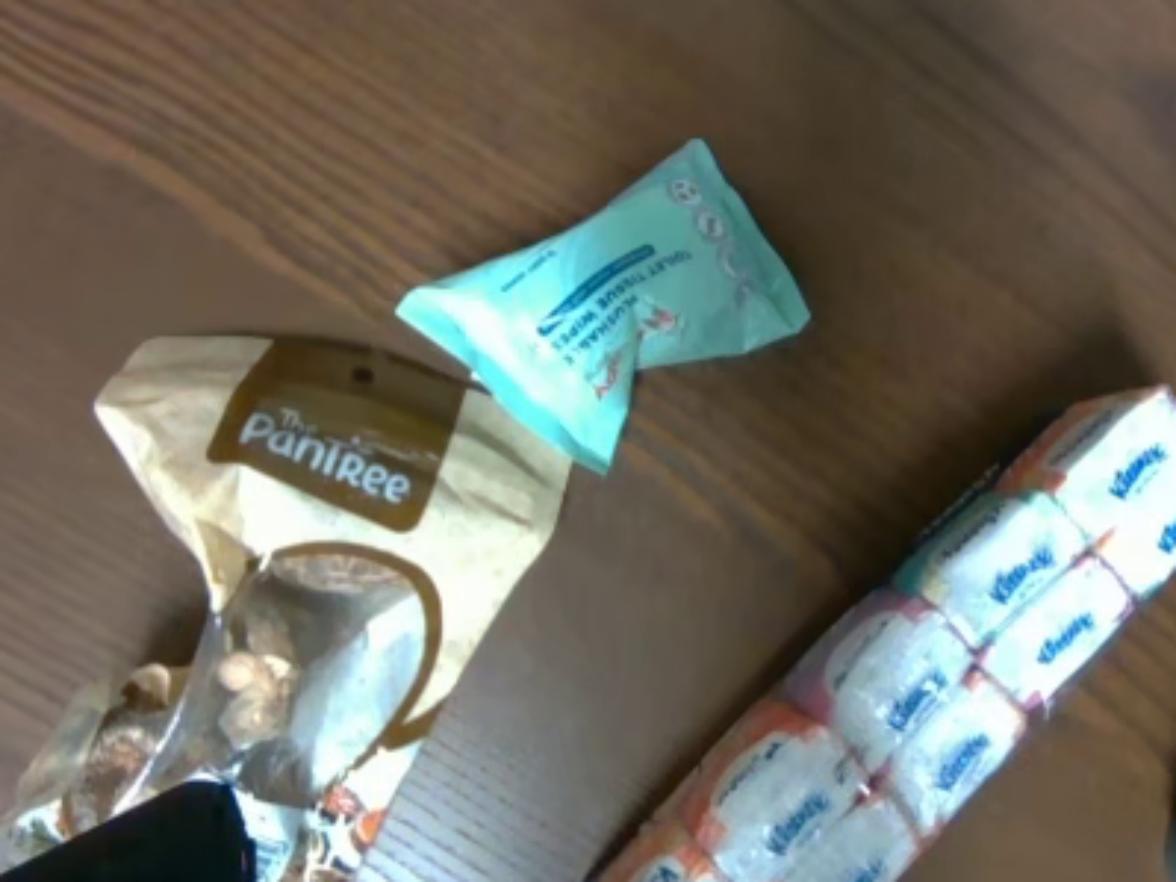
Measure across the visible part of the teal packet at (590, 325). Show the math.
Physical size: about 11.5 cm
Opposite edges: (493, 391), (750, 219)
Size in the image = sqrt((750 - 493)^2 + (391 - 219)^2) = 309 px
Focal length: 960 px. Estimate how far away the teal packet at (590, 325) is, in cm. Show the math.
Distance from the camera = focal length * physical size / size in the image = 960 * 11.5 / 309 = 35.7 cm
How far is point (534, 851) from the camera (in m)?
0.35
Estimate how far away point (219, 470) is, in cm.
29.6
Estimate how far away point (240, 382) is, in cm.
31.6
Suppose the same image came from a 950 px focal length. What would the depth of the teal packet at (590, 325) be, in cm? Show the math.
Distance from the camera = focal length * physical size / size in the image = 950 * 11.5 / 309 = 35.4 cm
